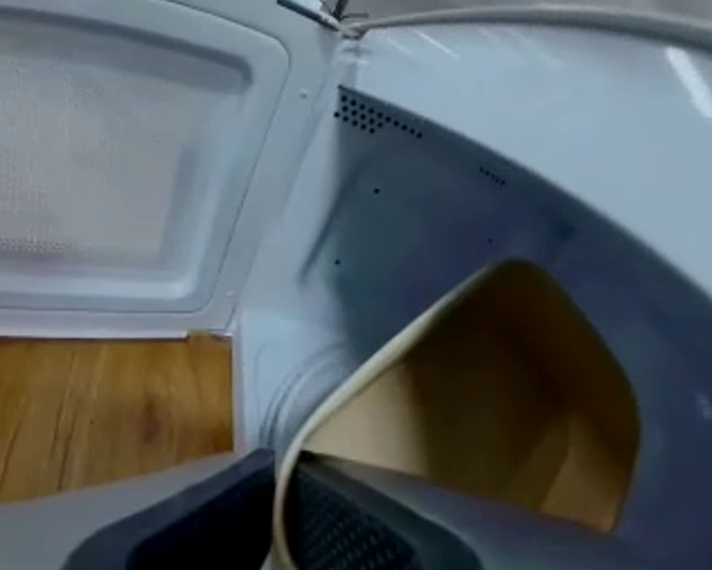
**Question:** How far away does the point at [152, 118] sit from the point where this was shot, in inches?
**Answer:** Close to 6.1 inches.

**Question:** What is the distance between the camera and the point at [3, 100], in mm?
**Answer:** Approximately 103 millimeters.

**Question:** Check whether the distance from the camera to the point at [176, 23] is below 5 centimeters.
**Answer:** nope

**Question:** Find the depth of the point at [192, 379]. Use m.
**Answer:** Close to 0.244 meters.

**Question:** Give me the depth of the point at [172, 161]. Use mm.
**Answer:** Around 176 millimeters.

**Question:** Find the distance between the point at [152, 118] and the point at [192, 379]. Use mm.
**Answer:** About 194 millimeters.

